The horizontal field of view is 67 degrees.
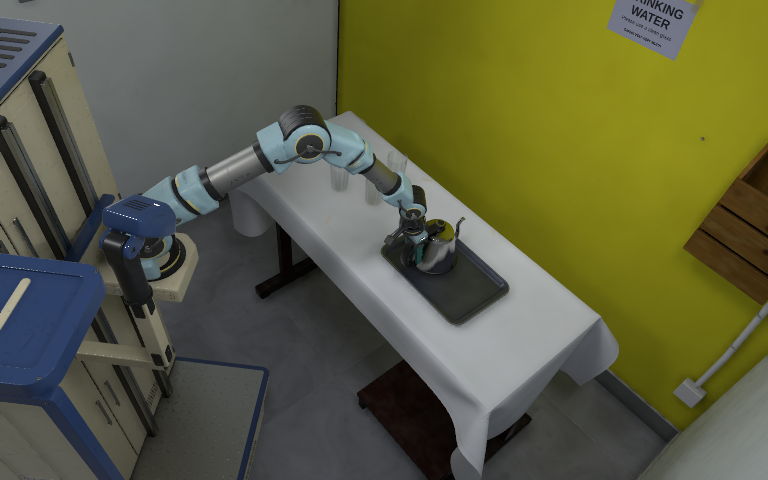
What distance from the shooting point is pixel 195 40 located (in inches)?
89.25

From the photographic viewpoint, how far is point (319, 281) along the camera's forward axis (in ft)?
8.579

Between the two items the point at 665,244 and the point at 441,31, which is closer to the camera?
the point at 665,244

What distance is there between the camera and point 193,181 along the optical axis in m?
1.207

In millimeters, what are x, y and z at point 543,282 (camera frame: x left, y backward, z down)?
(-473, -1729, 126)

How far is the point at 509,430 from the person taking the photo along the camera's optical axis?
204.9cm

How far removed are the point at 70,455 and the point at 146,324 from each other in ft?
0.975

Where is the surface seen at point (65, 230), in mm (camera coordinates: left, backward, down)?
(689, -1261, -21)

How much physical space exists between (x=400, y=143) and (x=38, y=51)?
1796 millimetres

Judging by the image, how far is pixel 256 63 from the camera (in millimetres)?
2526

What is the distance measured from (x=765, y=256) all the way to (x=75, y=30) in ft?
7.217

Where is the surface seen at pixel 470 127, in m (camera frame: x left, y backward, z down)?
(-0.344, -2.315, -0.447)

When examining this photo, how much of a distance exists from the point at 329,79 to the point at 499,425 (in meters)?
1.890

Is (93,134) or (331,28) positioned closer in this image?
(93,134)

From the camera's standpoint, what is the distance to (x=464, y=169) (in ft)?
8.069

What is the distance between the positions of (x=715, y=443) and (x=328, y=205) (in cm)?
121.3

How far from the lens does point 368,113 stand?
2.833 metres

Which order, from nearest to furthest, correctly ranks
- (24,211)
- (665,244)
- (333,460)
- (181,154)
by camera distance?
(24,211) → (665,244) → (333,460) → (181,154)

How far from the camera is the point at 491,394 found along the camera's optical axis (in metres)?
1.468

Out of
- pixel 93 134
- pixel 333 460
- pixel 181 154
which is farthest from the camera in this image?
pixel 181 154

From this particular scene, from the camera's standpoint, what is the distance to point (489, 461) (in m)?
2.131

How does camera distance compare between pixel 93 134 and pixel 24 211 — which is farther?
pixel 93 134

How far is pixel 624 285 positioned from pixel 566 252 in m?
0.246
